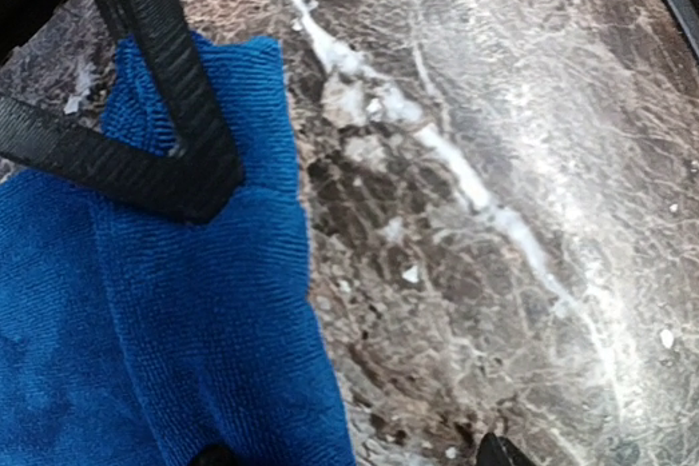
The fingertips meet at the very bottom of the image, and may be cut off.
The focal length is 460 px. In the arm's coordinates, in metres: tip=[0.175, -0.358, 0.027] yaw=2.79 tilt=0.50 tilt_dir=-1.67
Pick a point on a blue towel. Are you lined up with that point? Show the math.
Blue towel: pixel (56, 386)
Spot straight below the gripper: (358, 464)
Gap right in the picture ~ -0.085 m
Gap up in the picture ~ 0.010 m
Picture right, in the arm's axes = (cos(yaw), sin(yaw)) = (cos(2.79), sin(2.79)) = (-0.939, 0.344)
Picture up, in the arm's axes = (-sin(yaw), cos(yaw)) = (-0.344, -0.939)
Move = gap right * picture right + gap up * picture up = -0.085 * (-0.939, 0.344) + 0.010 * (-0.344, -0.939) = (0.076, -0.039) m
Goal = tip + move = (0.175, -0.358) + (0.076, -0.039) = (0.251, -0.397) m
Length of the move = sqrt(0.076**2 + (-0.039)**2) = 0.085 m
Lined up (within 0.02 m)? 0.085 >= 0.02, so no
